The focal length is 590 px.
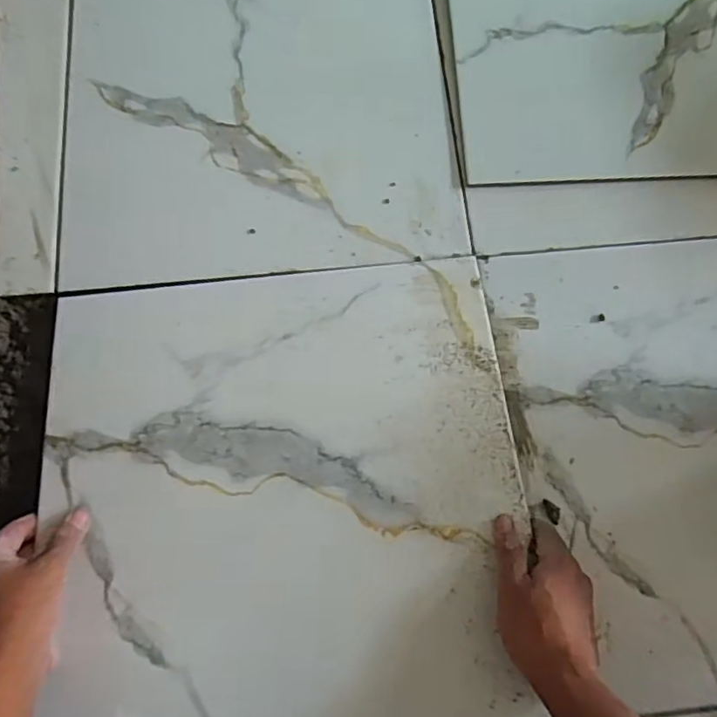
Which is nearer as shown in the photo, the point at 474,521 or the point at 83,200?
the point at 474,521

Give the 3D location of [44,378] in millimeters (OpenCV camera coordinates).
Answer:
(-283, 16, 538)

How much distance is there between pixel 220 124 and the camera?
599 millimetres

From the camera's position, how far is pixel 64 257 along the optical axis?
56.8cm

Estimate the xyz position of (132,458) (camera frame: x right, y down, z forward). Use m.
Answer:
(-0.189, 0.082, 0.504)

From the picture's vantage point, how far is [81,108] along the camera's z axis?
60.3 centimetres

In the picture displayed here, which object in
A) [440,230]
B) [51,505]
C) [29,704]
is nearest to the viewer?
[29,704]

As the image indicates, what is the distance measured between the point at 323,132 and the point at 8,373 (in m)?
0.380

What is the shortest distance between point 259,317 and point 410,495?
206mm

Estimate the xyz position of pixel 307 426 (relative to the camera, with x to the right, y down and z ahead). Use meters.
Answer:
(-0.043, 0.057, 0.508)

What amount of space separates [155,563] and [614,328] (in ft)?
1.477

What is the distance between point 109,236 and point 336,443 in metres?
0.302

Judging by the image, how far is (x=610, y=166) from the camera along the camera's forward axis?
57.8cm

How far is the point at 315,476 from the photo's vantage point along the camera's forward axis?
1.628 ft

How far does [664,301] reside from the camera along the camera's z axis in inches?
21.88

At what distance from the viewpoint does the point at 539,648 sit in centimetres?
40.5

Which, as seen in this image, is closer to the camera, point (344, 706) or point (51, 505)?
point (344, 706)

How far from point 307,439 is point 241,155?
0.298 meters

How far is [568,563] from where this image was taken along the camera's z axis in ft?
1.470

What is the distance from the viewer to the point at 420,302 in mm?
544

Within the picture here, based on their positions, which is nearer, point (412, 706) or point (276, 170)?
point (412, 706)

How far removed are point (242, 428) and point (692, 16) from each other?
65.9 centimetres

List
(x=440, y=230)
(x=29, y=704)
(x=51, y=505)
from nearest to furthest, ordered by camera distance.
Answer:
(x=29, y=704), (x=51, y=505), (x=440, y=230)
